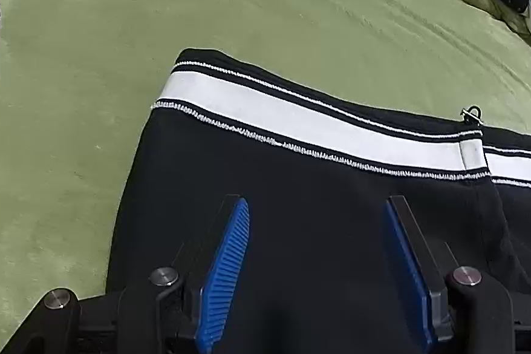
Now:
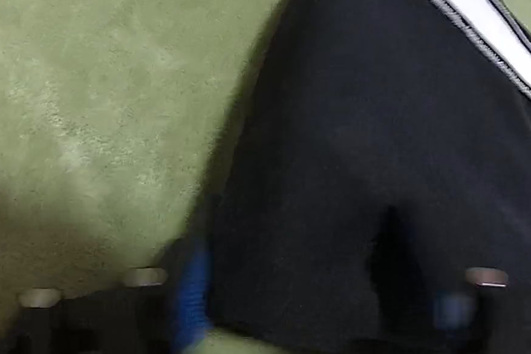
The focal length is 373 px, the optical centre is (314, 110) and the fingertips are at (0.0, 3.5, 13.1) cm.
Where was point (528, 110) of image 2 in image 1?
[376, 183]
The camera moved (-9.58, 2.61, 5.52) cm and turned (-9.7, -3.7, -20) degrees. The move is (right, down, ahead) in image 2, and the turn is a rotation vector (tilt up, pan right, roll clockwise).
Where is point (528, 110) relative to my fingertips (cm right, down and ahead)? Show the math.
Same point in image 1: (376, 183)
Lens distortion: too large to triangulate
Depth by eye ≈ 21.4 cm
Right of the camera ≈ 14.0 cm
Down from the camera ≈ 0.0 cm
Offset = (right, down, depth) - fingertips = (14.0, 0.0, 21.4) - (0.0, 3.5, 13.1) = (14.0, -3.5, 8.3) cm
Between the fingers? no
